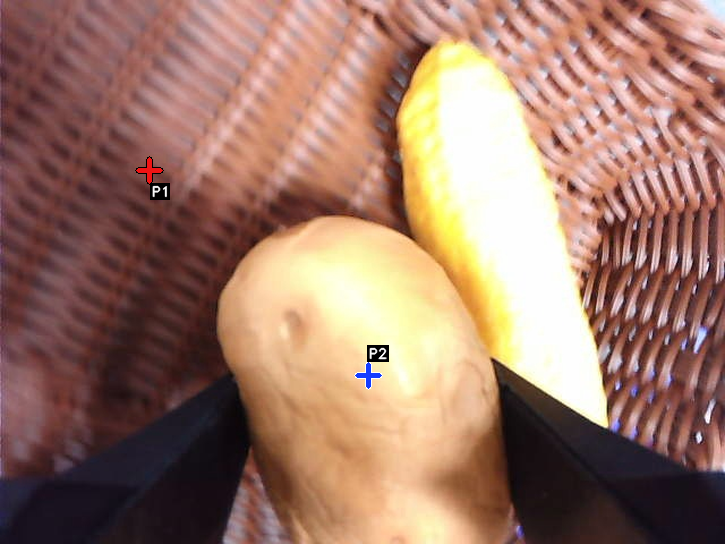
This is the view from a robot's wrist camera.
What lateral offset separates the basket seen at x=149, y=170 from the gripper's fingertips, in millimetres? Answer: 63 to the left
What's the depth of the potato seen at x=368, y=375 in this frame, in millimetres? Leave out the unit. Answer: 89
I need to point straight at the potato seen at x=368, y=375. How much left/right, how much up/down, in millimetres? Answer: 0 to the left and 24 up
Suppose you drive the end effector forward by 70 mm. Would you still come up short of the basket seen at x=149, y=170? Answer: No.
